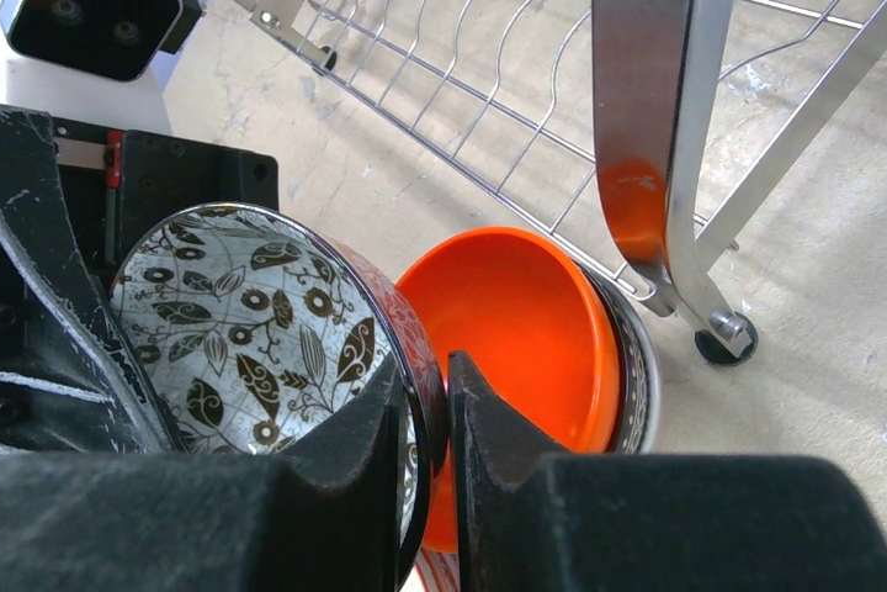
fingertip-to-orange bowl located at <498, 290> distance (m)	0.073
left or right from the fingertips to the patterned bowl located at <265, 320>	left
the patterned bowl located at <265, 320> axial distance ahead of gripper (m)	0.020
